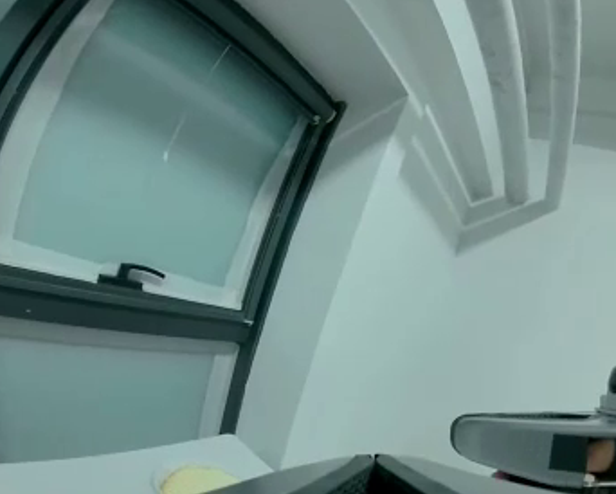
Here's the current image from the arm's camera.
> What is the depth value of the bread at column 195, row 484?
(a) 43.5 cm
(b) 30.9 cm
(b)
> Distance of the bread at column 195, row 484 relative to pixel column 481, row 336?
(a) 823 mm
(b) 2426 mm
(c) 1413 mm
(c)
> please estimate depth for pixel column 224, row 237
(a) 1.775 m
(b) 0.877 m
(b)
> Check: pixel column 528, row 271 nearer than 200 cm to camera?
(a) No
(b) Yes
(b)
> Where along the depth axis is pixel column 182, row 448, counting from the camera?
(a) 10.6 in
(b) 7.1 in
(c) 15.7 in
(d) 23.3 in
(c)
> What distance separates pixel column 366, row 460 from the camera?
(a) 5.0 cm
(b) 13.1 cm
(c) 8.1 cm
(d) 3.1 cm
(c)
